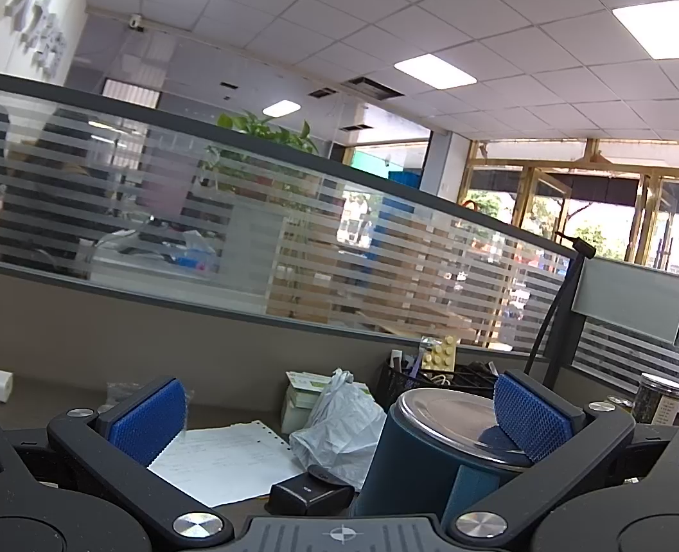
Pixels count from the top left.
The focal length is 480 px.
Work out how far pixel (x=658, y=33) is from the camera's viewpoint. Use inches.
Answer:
79.9 in
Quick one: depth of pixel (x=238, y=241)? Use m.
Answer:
0.567 m
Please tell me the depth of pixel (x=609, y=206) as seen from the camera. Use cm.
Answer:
411.7 cm
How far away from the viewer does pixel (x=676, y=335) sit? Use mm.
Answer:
665 mm
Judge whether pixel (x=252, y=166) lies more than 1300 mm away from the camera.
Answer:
No
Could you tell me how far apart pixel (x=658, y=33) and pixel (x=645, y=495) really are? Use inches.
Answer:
117.9 in
